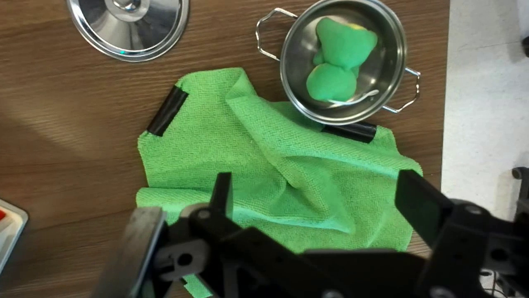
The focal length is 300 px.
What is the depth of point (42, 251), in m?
0.330
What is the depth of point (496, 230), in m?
0.111
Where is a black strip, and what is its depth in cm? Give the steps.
Pixel: (177, 96)
Edge pixels: (153, 134), (181, 89)
Span in the image = sqrt((181 - 153)^2 + (134 - 89)^2) = 53 px
Real span: about 4.9 cm
Distance = focal length * real span / span in the image = 300 * 4.9 / 53 = 27.7 cm
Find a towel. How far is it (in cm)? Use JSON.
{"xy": [315, 178], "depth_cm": 30.1}
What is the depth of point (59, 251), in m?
0.331
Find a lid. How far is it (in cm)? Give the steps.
Pixel: (131, 28)
Edge pixels: (79, 31), (183, 31)
Span in the image = 183 - 79 = 104 px
Real span: about 8.7 cm
Distance = focal length * real span / span in the image = 300 * 8.7 / 104 = 25.1 cm
